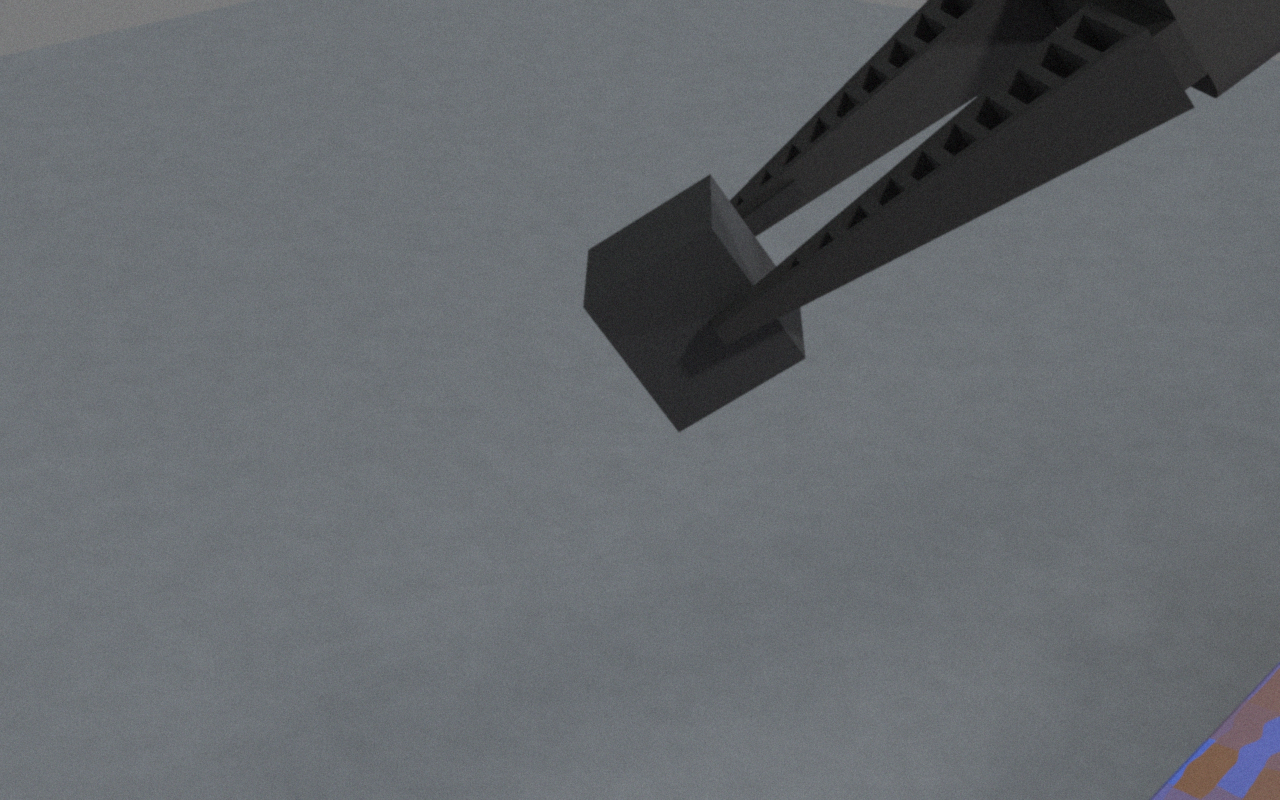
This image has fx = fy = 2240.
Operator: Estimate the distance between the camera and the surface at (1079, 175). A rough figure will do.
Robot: 15 ft
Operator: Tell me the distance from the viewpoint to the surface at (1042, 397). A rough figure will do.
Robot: 11 ft
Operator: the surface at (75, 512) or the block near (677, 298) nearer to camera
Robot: the block near (677, 298)
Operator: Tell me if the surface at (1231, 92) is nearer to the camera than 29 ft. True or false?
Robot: true
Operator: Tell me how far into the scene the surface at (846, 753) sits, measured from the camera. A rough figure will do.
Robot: 8 ft
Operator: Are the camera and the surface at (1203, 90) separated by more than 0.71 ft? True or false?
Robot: true
